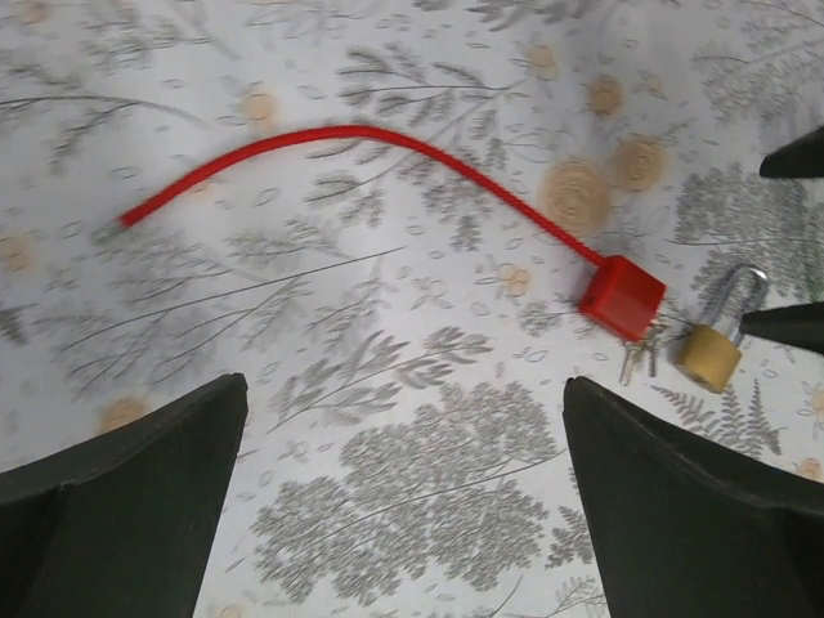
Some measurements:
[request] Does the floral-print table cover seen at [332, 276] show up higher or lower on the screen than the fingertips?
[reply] The floral-print table cover seen at [332, 276] is higher in the frame.
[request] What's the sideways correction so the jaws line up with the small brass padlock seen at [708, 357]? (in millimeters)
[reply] 157 millimeters to the right, roughly.
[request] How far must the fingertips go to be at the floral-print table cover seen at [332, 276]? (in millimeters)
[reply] The gap is 115 millimeters.
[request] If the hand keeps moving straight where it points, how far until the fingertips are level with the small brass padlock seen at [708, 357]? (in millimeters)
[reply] Around 88 millimeters forward.
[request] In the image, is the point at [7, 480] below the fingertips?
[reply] Yes.
